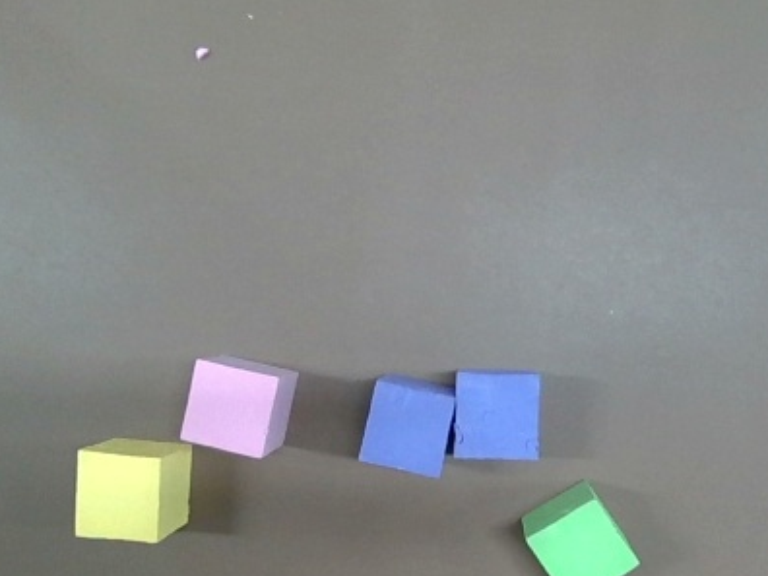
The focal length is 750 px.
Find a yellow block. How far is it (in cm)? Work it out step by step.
Location: (130, 480)
Endpoints: (129, 539), (136, 440)
Apparent span = sqrt((136 - 129)**2 + (539 - 440)**2) = 99 px
Physical span ~ 7.2 cm
Distance = focal length * physical span / apparent span = 750 * 7.2 / 99 = 54.5 cm
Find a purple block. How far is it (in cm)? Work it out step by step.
Location: (412, 408)
Endpoints: (399, 468), (418, 381)
Apparent span = sqrt((418 - 399)**2 + (468 - 381)**2) = 89 px
Physical span ~ 6.3 cm
Distance = focal length * physical span / apparent span = 750 * 6.3 / 89 = 53.1 cm
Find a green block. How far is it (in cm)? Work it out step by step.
Location: (575, 538)
Endpoints: (543, 565), (614, 520)
Apparent span = sqrt((614 - 543)**2 + (565 - 520)**2) = 84 px
Physical span ~ 5.9 cm
Distance = focal length * physical span / apparent span = 750 * 5.9 / 84 = 52.7 cm
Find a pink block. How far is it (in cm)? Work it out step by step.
Location: (239, 406)
Endpoints: (188, 395), (288, 417)
Apparent span = sqrt((288 - 188)**2 + (417 - 395)**2) = 102 px
Physical span ~ 7.2 cm
Distance = focal length * physical span / apparent span = 750 * 7.2 / 102 = 52.9 cm
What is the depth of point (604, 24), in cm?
56.6
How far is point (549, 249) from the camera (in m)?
0.579
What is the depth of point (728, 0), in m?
0.565
